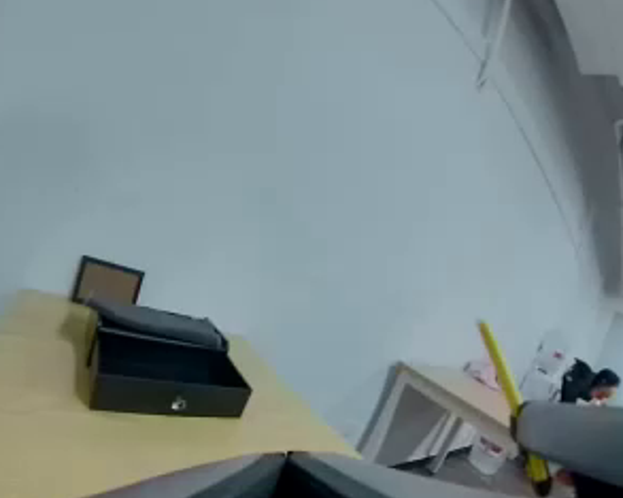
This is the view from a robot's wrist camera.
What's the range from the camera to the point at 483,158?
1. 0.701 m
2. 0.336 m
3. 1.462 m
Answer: 3
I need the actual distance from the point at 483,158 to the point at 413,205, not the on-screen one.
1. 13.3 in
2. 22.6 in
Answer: 2
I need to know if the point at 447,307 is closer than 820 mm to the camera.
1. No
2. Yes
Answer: 1
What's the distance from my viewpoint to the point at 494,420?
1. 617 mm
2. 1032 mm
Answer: 2
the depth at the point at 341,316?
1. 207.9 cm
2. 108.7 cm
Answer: 2
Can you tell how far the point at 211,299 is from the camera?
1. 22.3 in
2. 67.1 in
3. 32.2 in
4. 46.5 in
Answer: 3
